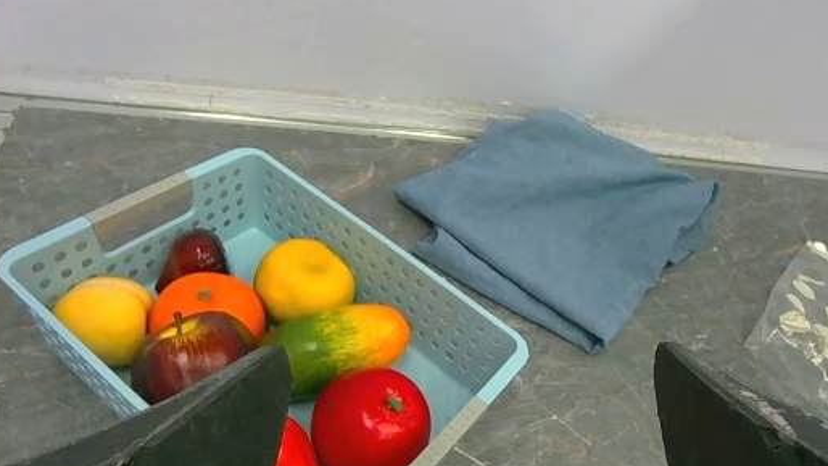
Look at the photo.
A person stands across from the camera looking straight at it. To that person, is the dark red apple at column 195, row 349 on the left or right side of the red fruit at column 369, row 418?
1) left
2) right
2)
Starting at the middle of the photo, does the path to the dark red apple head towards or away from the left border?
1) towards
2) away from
1)
